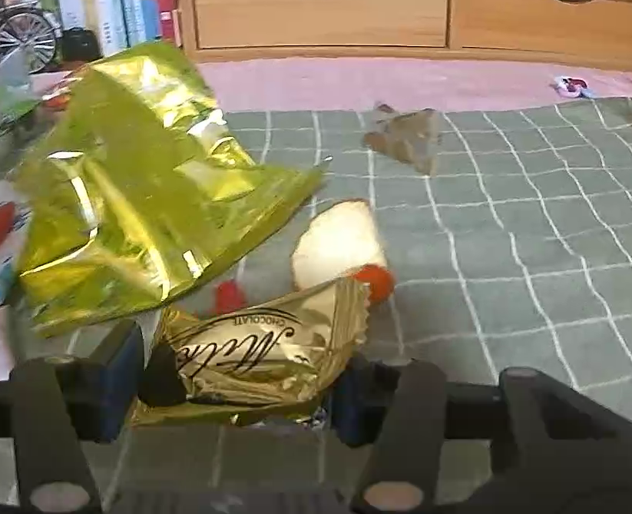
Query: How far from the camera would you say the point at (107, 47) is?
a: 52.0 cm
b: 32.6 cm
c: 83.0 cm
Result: a: 52.0 cm
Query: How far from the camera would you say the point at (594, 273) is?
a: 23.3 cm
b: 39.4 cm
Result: a: 23.3 cm
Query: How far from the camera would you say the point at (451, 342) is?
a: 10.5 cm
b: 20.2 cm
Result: b: 20.2 cm
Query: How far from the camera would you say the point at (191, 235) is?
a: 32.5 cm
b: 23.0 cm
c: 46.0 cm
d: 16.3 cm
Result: b: 23.0 cm
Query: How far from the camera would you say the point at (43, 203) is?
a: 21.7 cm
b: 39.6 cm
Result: a: 21.7 cm
